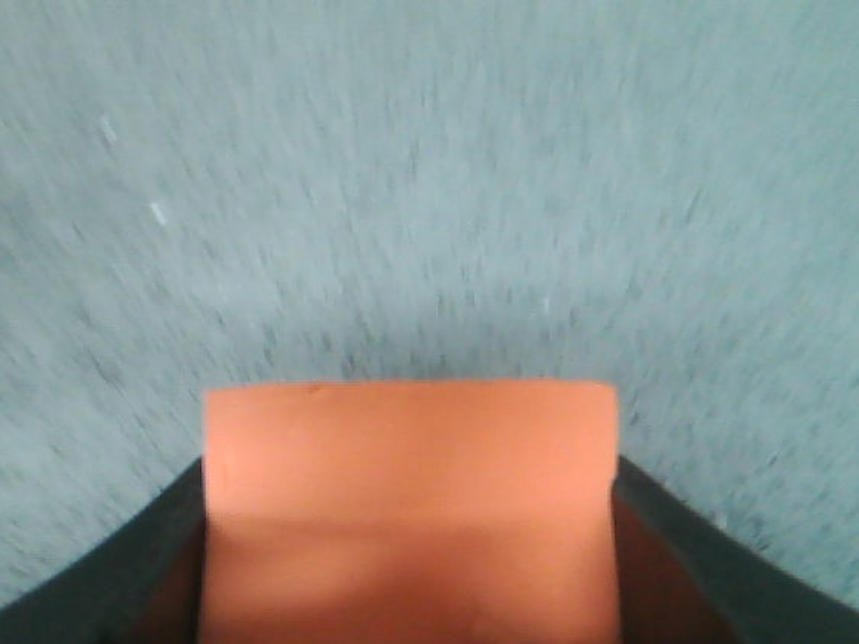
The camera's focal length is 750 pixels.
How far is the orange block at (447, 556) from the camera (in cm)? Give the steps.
Physical span: about 5.4 cm
Edge pixels: (206, 556), (614, 556)
Span in pixels = 614 - 206 = 408 px
Depth = focal length * physical span / span in pixels = 750 * 5.4 / 408 = 9.9 cm
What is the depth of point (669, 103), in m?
0.27
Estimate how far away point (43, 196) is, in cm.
22.5
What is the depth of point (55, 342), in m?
0.21
